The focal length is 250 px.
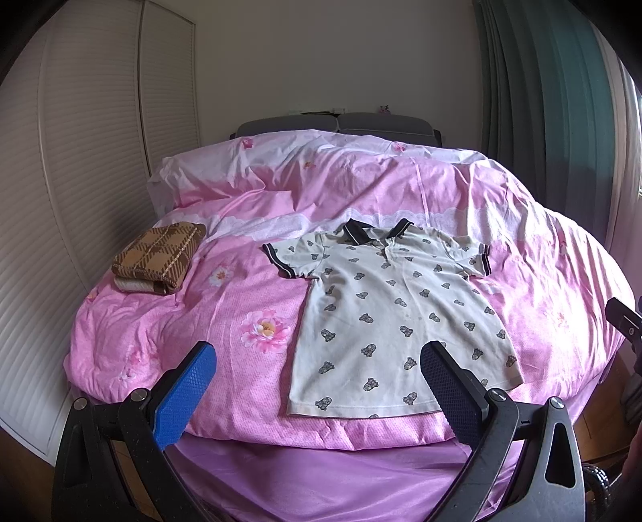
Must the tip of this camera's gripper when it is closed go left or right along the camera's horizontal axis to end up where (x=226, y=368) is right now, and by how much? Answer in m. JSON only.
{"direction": "left", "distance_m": 0.136}

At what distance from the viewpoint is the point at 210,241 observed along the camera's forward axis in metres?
0.600

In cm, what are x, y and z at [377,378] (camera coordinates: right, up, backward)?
(8.4, -14.9, -31.6)

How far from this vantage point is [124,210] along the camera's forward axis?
1.208 meters

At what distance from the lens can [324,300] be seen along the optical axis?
16.88 inches

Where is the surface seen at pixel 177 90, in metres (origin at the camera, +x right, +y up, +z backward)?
(-1.249, 1.614, -1.473)

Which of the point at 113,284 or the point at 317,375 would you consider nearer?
the point at 317,375

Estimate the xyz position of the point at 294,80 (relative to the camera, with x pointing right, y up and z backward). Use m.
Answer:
(-0.223, 1.828, -1.818)

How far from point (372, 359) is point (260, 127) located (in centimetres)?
214.4

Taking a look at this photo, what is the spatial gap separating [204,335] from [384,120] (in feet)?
7.331

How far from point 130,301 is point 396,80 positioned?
2.634 meters

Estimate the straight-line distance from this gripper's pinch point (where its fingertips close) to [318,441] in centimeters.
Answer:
23.6

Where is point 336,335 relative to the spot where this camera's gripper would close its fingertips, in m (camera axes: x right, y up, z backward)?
(0.029, -0.061, -0.232)

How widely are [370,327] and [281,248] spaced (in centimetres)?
29.6

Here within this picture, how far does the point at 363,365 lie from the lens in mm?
327

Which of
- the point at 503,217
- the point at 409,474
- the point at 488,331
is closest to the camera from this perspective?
the point at 409,474

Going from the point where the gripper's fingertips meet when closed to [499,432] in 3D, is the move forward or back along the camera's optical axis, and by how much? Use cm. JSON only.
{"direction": "back", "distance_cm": 8.7}

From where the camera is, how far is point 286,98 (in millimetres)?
1925

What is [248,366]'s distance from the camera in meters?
0.333

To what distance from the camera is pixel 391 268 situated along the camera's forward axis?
48.7cm

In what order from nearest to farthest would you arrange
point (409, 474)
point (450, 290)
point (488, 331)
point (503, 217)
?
point (409, 474) < point (488, 331) < point (450, 290) < point (503, 217)

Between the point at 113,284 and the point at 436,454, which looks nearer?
the point at 436,454

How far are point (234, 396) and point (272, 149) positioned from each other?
797mm

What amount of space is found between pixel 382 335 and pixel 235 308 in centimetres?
24.7

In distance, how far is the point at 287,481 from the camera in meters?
0.216

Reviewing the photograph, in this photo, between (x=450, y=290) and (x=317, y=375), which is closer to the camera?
(x=317, y=375)

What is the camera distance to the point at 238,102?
6.315ft
